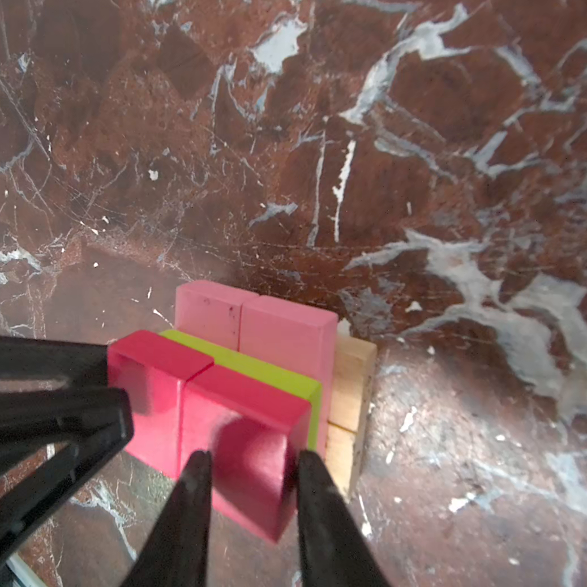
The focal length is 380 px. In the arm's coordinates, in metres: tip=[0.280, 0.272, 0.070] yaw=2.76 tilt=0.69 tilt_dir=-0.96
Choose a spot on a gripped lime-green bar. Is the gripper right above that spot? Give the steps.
Gripped lime-green bar: pixel (298, 385)
Spot straight below the gripper: (244, 469)
Gap right in the image ≈ 0.003 m
Gap up in the image ≈ 0.013 m
Image right, in the arm's axes = (cos(yaw), sin(yaw)) = (cos(2.76), sin(2.76)) = (-0.928, 0.372)
Image up, in the arm's axes = (-sin(yaw), cos(yaw)) = (-0.372, -0.928)
Move = gap right · image right + gap up · image up = 0.003 · (-0.928, 0.372) + 0.013 · (-0.372, -0.928) = (-0.008, -0.011) m
Target = tip + move = (0.280, 0.272) + (-0.008, -0.011) = (0.272, 0.261) m
Distance to move = √((-0.008)² + (-0.011)²) = 0.014 m
Lined up (within 0.02 m)? 0.014 < 0.02, so yes
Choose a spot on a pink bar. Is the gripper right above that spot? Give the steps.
Pink bar: pixel (208, 302)
Spot straight below the gripper: (244, 469)
Gap right in the image ≈ -0.034 m
Gap up in the image ≈ 0.029 m
Image right, in the arm's axes = (cos(yaw), sin(yaw)) = (cos(2.76), sin(2.76)) = (-0.928, 0.372)
Image up, in the arm's axes = (-sin(yaw), cos(yaw)) = (-0.372, -0.928)
Move = gap right · image right + gap up · image up = -0.034 · (-0.928, 0.372) + 0.029 · (-0.372, -0.928) = (0.021, -0.040) m
Target = tip + move = (0.280, 0.272) + (0.021, -0.040) = (0.301, 0.232) m
Distance to move = √(0.021² + (-0.040)²) = 0.045 m
Lined up (within 0.02 m)? 0.045 ≥ 0.02, so no
